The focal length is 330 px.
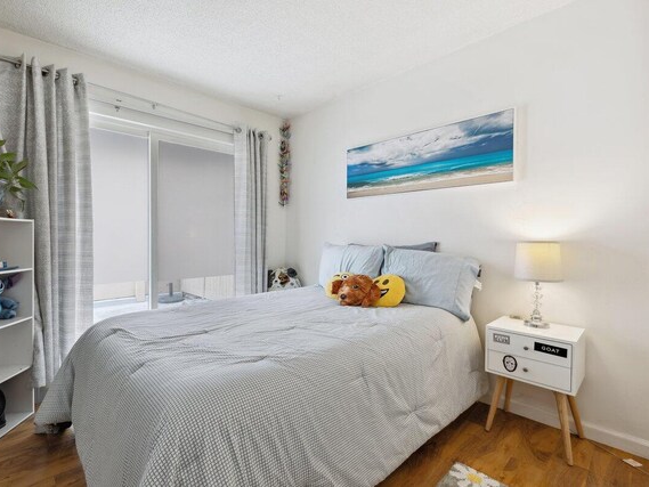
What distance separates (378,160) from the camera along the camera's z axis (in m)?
2.91

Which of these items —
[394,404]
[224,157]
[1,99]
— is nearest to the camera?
[394,404]

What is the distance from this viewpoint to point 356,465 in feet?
4.11

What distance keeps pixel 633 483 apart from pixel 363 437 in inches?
53.8

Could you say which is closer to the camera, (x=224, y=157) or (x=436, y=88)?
(x=436, y=88)

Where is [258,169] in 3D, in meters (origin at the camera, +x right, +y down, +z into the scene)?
(-0.71, -0.79, 3.48)

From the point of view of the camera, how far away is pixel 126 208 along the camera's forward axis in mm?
2796

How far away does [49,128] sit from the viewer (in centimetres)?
223

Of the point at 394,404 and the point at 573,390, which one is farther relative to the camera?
the point at 573,390

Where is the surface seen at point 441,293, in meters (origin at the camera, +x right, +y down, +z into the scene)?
(0.75, 0.32, 2.13)

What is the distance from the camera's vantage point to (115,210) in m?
2.73

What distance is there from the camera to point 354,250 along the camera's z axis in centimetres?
272

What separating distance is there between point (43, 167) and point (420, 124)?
2.74 meters

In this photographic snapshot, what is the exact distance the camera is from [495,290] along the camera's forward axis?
229 cm

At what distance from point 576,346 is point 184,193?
312cm

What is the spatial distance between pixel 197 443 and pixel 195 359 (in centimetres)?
37

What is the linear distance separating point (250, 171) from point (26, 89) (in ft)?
5.83

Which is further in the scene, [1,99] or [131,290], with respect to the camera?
[131,290]

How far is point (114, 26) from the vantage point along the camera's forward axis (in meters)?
2.11

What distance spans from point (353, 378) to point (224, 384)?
0.52 metres

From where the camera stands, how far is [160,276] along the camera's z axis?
2.94 meters

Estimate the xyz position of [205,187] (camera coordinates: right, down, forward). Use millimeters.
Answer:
(-1190, -558, 3264)

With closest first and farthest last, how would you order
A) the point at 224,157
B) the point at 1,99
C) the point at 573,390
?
the point at 573,390 < the point at 1,99 < the point at 224,157
